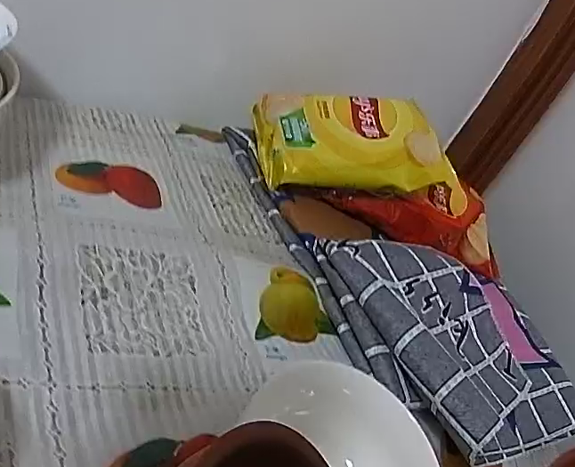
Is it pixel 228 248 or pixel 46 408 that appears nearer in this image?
pixel 46 408

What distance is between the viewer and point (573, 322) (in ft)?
1.981

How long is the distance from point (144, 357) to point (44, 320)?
5.9 centimetres

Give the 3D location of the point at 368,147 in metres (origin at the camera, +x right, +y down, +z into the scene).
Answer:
(0.073, -0.077, 0.480)

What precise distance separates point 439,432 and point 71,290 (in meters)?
0.274

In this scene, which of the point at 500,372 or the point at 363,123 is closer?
the point at 500,372

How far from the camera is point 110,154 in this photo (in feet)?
1.388

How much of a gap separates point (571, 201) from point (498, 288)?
0.656ft

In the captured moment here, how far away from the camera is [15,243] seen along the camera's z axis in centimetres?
29.6

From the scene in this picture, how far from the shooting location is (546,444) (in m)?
0.439

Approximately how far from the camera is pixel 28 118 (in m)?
0.409

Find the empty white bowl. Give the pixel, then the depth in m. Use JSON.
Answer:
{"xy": [370, 466], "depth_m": 0.278}

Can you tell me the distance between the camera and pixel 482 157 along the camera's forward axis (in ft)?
2.358

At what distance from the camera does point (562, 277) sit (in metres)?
0.627

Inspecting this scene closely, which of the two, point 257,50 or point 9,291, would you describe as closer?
point 9,291

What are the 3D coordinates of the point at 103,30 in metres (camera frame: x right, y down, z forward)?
(-0.147, -0.185, 0.441)

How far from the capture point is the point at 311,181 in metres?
0.476

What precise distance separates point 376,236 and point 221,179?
0.536 feet
